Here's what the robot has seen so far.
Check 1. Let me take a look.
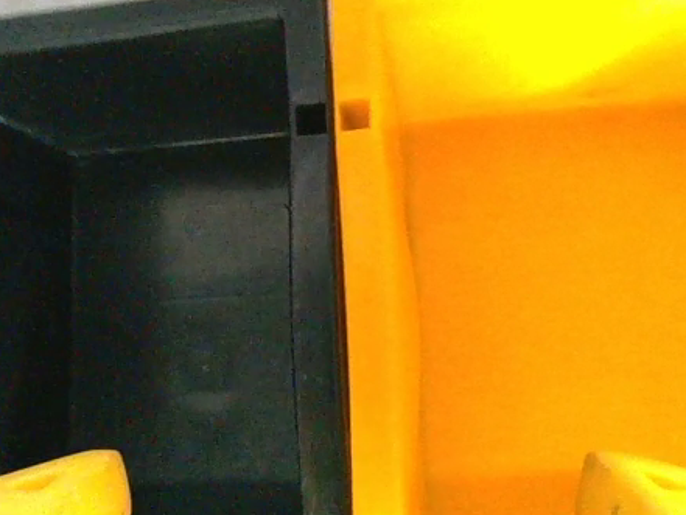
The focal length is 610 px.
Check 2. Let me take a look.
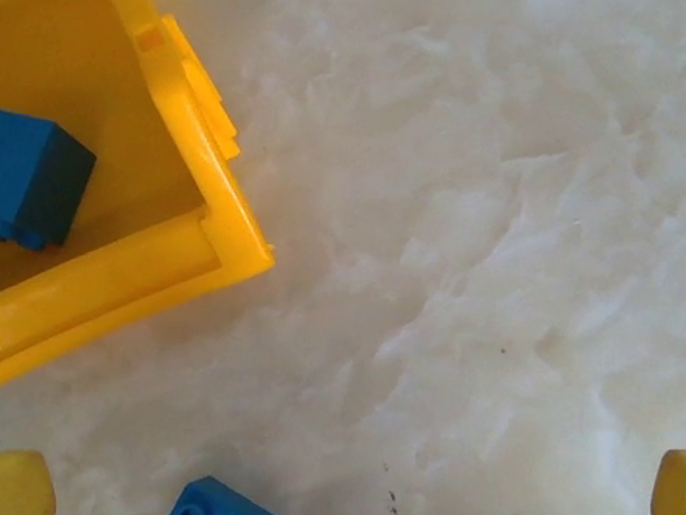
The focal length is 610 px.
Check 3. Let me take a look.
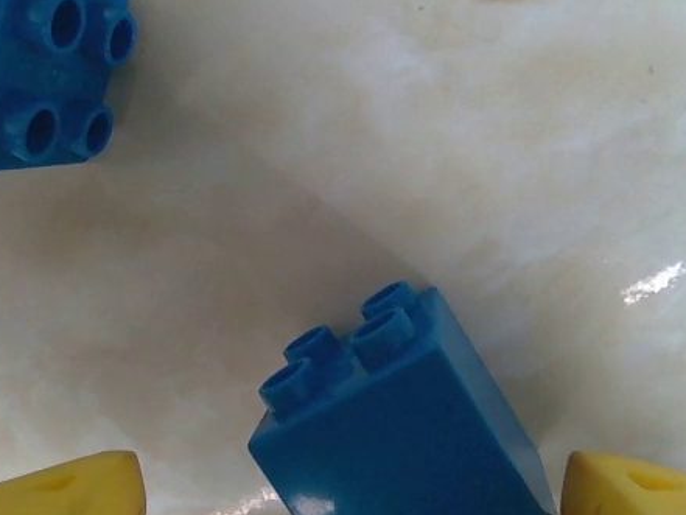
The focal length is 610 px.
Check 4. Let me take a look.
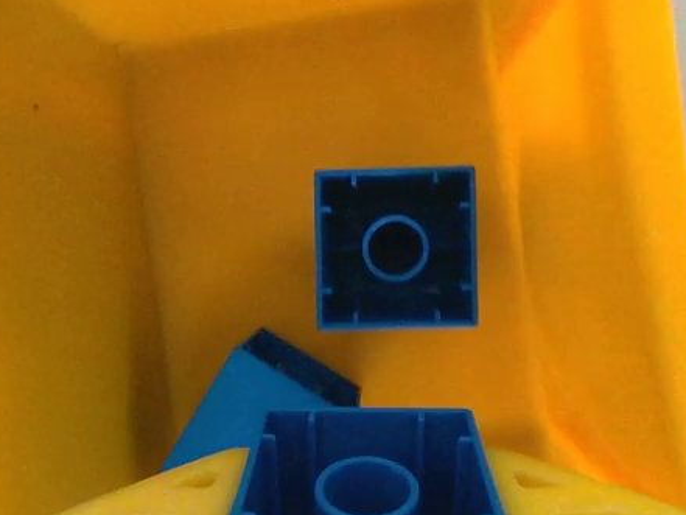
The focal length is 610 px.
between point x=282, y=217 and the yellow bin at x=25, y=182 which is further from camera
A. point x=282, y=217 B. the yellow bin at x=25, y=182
A. point x=282, y=217
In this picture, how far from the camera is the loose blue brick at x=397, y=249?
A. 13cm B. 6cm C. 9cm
A. 13cm
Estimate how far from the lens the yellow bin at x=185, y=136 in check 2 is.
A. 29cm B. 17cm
B. 17cm
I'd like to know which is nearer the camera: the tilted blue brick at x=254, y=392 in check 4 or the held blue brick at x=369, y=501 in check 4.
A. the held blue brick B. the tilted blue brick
A. the held blue brick
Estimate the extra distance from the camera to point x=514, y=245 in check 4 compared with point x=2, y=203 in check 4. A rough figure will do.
5cm
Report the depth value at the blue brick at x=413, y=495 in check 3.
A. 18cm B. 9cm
B. 9cm
